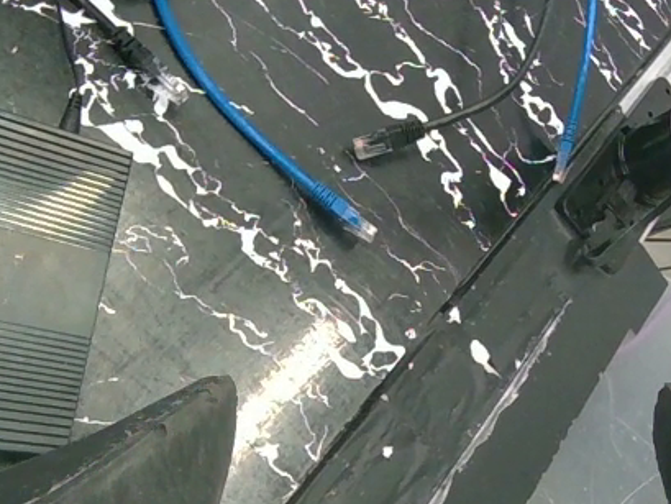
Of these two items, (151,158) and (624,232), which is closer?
(151,158)

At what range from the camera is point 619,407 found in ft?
1.567

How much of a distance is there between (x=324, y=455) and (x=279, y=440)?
0.029 m

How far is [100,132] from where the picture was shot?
0.373 metres

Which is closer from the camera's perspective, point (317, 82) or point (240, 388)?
point (240, 388)

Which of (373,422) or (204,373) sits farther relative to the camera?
(373,422)

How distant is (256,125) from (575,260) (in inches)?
9.56

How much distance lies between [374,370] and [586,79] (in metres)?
0.312

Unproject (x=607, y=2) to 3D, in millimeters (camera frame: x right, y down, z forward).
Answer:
(233, -214, 593)

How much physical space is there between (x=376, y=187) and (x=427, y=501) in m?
0.188

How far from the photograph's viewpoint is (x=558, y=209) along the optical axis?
1.644 feet

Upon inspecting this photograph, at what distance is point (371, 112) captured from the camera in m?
0.450

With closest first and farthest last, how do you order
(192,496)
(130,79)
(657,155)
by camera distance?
(192,496) < (130,79) < (657,155)

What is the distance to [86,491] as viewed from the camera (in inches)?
3.67

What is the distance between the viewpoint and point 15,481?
0.094 m

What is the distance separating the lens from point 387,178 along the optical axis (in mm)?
442

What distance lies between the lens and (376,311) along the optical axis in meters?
0.413

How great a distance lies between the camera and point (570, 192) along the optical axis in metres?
0.504

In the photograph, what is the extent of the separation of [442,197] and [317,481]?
194 millimetres

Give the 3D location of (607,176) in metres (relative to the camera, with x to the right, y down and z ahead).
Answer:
(0.208, -0.058, 0.521)

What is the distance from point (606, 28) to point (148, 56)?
38.7 cm

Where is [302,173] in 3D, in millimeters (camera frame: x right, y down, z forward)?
(-16, -43, 408)

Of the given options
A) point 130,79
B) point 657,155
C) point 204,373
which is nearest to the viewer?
point 204,373
